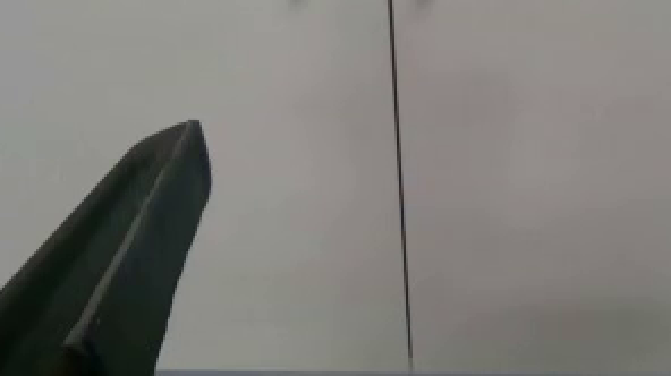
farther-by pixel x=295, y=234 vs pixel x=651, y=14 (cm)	17.1
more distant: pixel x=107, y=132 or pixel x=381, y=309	pixel x=381, y=309
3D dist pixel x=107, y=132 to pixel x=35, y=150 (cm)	6.2
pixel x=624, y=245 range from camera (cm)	59.9
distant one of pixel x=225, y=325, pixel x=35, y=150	pixel x=225, y=325
